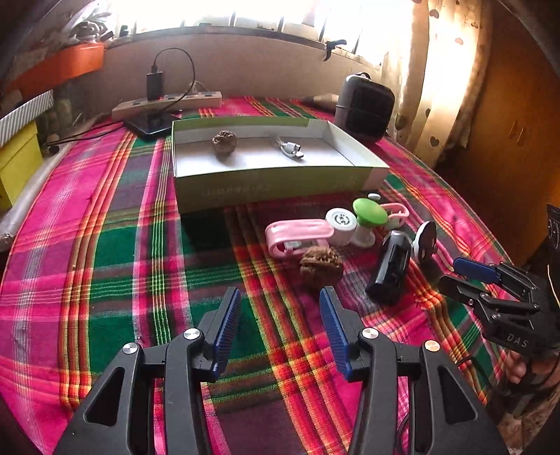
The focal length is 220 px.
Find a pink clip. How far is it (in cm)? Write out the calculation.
Position in the image: (297, 236)
Endpoints: (266, 242), (334, 231)
Size in the image = √((334 - 266)² + (242 - 231)²) = 69 px
Physical size ≈ 4.9 cm
Depth = focal length × physical size / size in the image = 220 × 4.9 / 69 = 15.6 cm
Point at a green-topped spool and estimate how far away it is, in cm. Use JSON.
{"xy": [369, 213], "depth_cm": 16.6}
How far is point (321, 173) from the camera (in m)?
0.20
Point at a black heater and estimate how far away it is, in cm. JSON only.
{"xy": [364, 105], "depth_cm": 32.9}
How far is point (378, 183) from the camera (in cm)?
24.9
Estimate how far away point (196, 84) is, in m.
0.40
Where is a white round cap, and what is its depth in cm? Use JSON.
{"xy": [341, 220], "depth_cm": 16.9}
